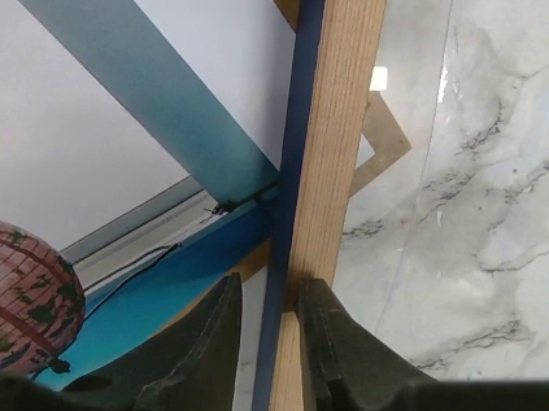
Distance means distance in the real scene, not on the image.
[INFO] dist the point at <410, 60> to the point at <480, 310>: 11 cm
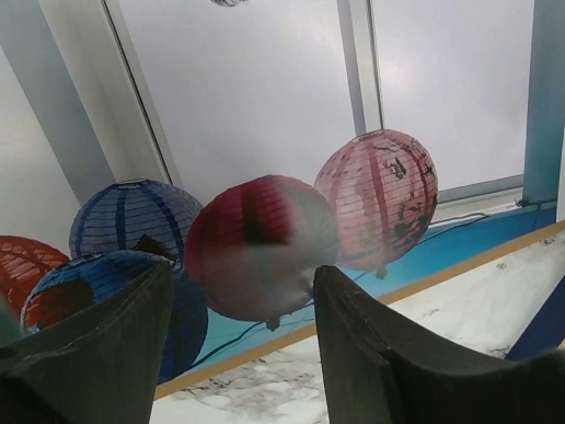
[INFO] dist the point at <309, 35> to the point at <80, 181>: 9 cm
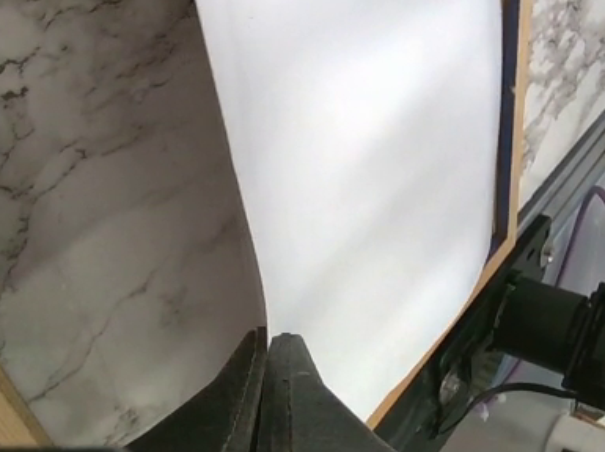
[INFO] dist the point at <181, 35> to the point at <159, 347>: 10 cm
